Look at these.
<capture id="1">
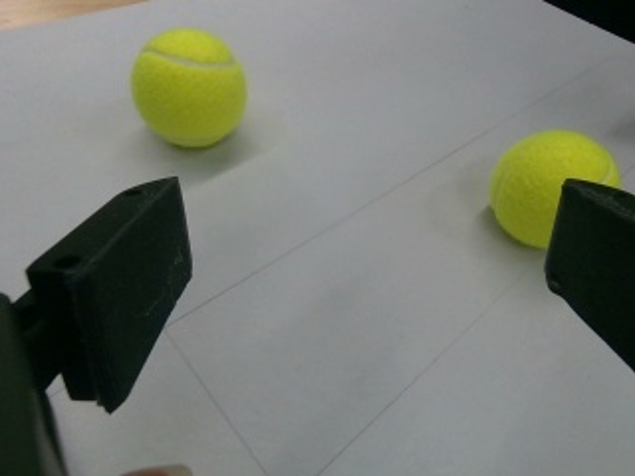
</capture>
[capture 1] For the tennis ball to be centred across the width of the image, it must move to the right.
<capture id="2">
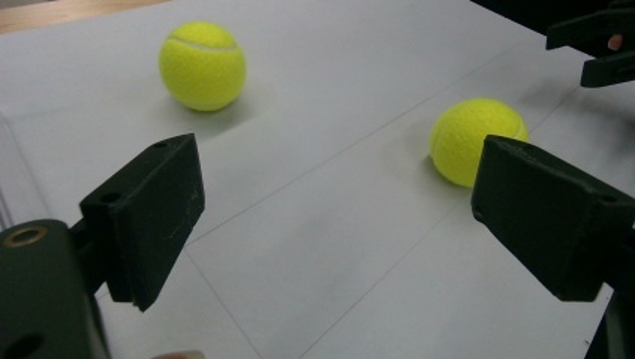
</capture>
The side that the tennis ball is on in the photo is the left.
